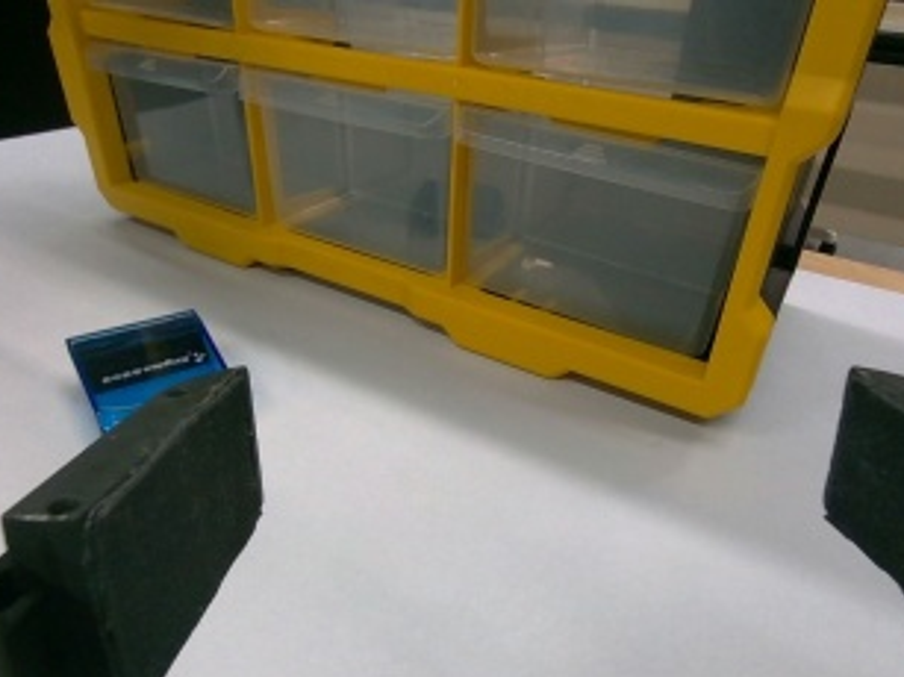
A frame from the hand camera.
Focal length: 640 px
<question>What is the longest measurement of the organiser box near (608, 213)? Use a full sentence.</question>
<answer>The span of the organiser box near (608, 213) along its longest direction is 11.1 centimeters.</answer>
